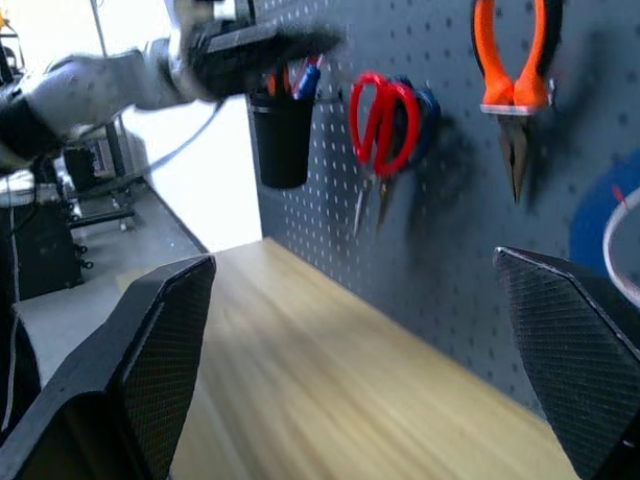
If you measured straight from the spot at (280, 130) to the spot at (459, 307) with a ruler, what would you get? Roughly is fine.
27 cm
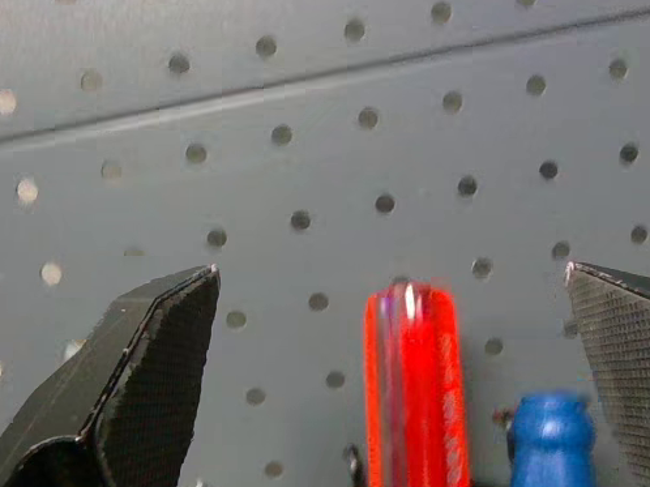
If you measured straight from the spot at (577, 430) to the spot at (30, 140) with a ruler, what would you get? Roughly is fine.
19 cm
